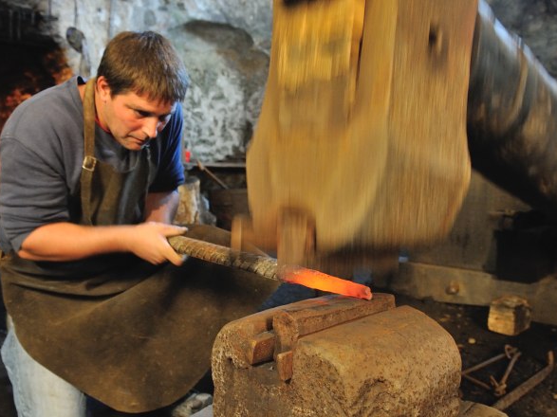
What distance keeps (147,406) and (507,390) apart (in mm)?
1704

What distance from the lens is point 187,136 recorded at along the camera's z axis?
8340 mm

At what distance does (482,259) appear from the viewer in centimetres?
352

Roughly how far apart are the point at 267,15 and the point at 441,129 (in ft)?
28.2

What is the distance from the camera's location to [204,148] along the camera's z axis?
8612 millimetres

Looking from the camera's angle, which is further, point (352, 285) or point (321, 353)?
point (352, 285)

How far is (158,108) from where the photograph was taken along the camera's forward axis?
1.76 meters

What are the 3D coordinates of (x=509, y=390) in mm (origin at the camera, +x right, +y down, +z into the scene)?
(1124, 892, 2365)

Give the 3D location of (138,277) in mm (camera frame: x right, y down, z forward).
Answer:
(-623, 305, 2109)

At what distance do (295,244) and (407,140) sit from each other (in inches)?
12.1

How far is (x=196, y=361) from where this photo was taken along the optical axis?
200cm

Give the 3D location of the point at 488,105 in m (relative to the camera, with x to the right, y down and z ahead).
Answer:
(0.49, -0.24, 1.12)

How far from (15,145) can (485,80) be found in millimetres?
1556

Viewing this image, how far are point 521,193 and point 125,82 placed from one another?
1.48m

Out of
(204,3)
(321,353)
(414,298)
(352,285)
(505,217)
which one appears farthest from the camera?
(204,3)

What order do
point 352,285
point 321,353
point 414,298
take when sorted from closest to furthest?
point 321,353
point 352,285
point 414,298

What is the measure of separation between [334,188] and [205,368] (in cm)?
136

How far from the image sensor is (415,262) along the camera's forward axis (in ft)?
12.6

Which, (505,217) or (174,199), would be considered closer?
(174,199)

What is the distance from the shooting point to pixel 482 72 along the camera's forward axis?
3.47ft

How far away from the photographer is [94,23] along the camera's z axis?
19.6ft

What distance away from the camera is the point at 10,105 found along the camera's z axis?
6688 millimetres

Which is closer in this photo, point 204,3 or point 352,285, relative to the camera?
point 352,285
